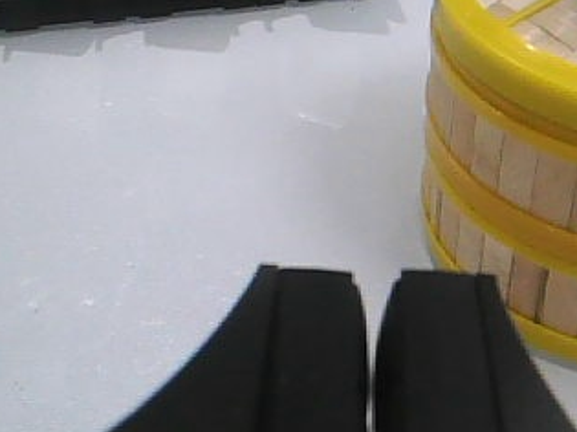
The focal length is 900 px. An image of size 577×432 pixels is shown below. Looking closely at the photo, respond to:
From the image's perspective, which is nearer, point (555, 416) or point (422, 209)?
point (555, 416)

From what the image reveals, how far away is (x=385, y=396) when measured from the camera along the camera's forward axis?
95 millimetres

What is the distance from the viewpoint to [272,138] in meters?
0.560

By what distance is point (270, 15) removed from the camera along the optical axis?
67.0 centimetres

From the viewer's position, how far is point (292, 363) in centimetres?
9.4

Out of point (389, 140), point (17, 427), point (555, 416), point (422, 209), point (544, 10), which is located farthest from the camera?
point (389, 140)

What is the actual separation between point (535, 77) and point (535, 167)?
0.040 meters

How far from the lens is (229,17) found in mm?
671

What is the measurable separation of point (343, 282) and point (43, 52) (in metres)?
0.579

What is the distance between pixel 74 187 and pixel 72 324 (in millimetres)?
106

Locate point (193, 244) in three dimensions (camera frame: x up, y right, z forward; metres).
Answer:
(-0.015, -0.051, 0.493)

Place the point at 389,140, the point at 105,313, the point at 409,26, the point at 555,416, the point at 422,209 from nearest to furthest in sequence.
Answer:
the point at 555,416 → the point at 105,313 → the point at 422,209 → the point at 389,140 → the point at 409,26

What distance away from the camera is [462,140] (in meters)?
0.400

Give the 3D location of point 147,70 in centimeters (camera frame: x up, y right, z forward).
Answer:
(10.1, -9.7, 62.4)

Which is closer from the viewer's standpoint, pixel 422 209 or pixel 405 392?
pixel 405 392

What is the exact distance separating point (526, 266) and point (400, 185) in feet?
0.436

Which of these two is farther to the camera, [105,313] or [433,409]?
[105,313]

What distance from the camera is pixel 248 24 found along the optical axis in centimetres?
66.3

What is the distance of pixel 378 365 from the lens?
4.16 inches

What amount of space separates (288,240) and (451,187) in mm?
106

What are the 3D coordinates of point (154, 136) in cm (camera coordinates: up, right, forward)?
(5.0, -8.3, 56.8)

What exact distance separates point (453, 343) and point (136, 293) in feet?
1.258

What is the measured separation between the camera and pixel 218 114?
0.582m
